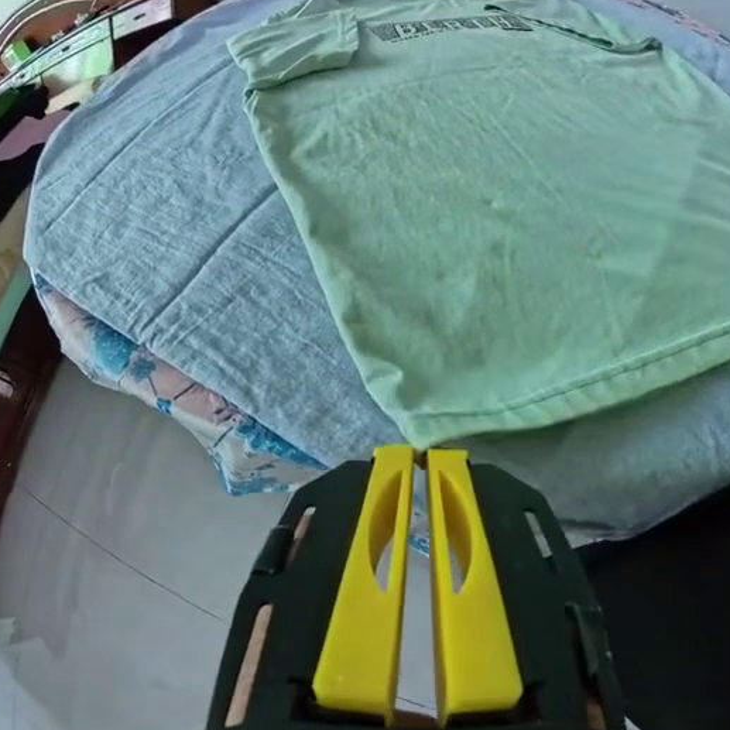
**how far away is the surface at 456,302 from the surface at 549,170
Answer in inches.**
approximately 7.0 inches

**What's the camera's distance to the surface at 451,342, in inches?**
approximately 10.0 inches

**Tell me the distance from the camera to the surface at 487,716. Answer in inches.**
approximately 1.8 inches

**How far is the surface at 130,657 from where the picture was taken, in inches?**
approximately 40.2 inches

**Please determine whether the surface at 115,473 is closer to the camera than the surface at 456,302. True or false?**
false

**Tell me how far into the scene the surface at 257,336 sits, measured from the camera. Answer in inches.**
approximately 11.2 inches

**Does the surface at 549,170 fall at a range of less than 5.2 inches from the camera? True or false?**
false

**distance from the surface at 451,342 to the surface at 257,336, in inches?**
approximately 5.3 inches

